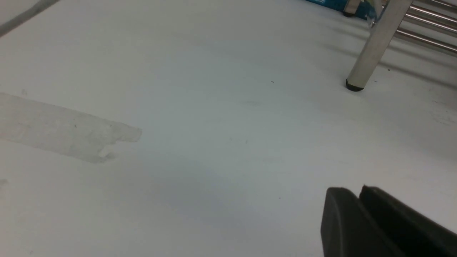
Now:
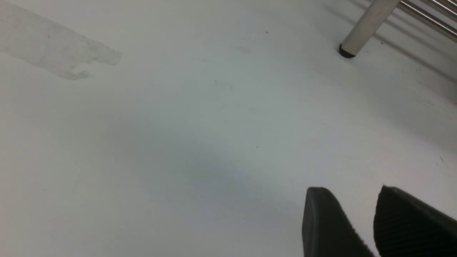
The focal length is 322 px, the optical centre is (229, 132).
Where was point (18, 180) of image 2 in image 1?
out of view
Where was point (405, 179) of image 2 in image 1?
[439, 206]
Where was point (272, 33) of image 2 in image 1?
[278, 82]
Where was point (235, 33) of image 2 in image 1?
[242, 88]
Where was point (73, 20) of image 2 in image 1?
[95, 106]
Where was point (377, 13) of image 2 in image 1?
[375, 46]
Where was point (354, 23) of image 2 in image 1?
[357, 56]
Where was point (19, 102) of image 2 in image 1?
[55, 193]
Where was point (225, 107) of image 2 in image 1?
[243, 162]
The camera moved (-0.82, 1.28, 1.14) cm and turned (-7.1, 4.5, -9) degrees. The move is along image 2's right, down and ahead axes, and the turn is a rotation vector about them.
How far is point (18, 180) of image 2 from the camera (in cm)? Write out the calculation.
Match in image 1: out of view, so can't triangulate
Estimated depth: about 17.7 cm
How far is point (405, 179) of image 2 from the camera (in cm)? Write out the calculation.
Match in image 1: (439, 206)
Lens distortion: small
With the camera's turn undone = (439, 206) rotated by (7.1, -4.5, 9) degrees = (390, 190)
Disparity in x = 390 - 405 = -15 px
Pixels from centre = 390 - 229 = 161 px
Depth = (focal length * move right - pixels from centre * move ahead) / disparity = (322 * (-0.82) - 161 * 1.14) / (-15) = (-264.04 - 183.54) / (-15) = -447.58 / (-15) = 29.8 cm
